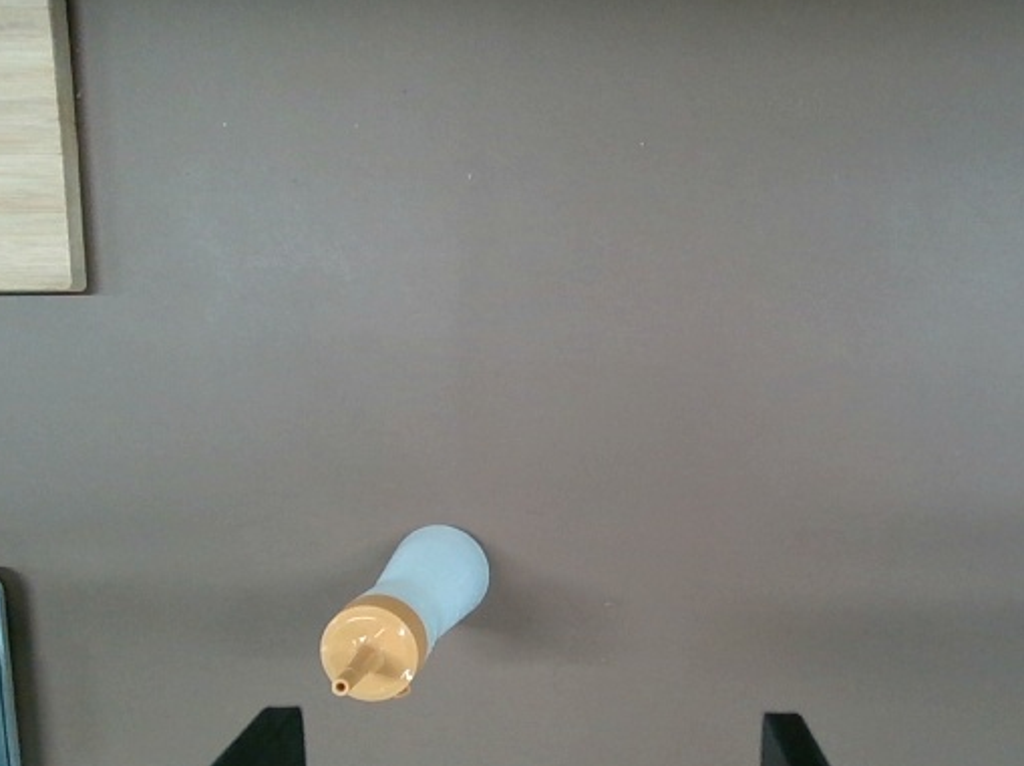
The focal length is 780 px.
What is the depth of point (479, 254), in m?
0.533
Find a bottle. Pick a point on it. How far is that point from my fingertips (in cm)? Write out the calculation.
Where the fingertips would meet: at (539, 728), depth ≈ 16.4 cm
Bottle: at (377, 642), depth ≈ 40.3 cm
Forward = object depth - fingertip depth = 40.3 - 16.4 = 23.9 cm
Right of the fingertips ≈ -10.0 cm
Down from the fingertips ≈ 4.2 cm
Distance = sqrt(forward^2 + right^2 + down^2) = sqrt(23.9^2 + (-10.0)^2 + 4.2^2) = 26.2 cm
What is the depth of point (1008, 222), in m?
0.511
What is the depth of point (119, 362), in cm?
55.8
